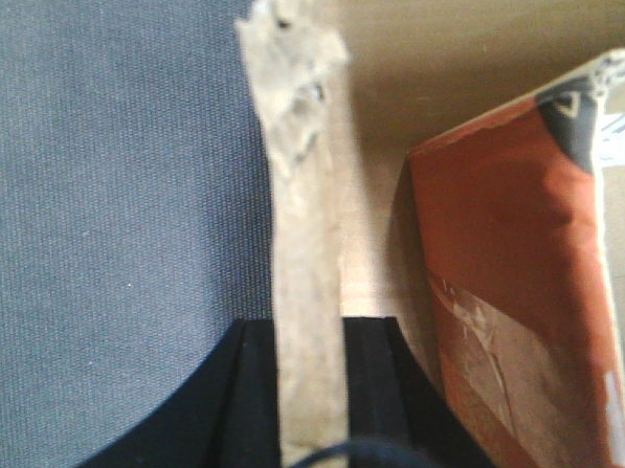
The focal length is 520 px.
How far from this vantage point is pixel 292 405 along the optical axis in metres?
0.073

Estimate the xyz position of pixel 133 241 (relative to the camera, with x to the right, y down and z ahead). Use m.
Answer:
(-0.086, 0.003, 0.249)

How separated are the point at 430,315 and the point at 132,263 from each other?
0.471 feet

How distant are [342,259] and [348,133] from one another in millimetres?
59

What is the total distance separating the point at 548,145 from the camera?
101 mm

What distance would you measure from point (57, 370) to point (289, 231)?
0.743 ft

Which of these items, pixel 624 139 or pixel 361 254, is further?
pixel 361 254

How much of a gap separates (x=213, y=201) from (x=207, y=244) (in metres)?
0.021

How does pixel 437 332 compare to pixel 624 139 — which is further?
pixel 437 332

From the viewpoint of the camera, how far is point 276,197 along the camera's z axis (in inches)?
2.86

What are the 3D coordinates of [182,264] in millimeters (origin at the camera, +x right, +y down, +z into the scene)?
(-63, 15, 250)

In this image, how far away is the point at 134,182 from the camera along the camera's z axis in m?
0.249

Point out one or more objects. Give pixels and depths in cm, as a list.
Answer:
- grey-blue felt-like tabletop [108,187]: 24.8 cm
- orange-red taped panel [506,270]: 13.1 cm

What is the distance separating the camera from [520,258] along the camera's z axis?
120mm

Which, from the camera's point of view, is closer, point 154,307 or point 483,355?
point 483,355

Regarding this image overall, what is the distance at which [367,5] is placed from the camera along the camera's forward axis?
0.798 feet

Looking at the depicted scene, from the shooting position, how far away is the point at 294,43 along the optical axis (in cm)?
6.9

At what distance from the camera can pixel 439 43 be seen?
0.248m
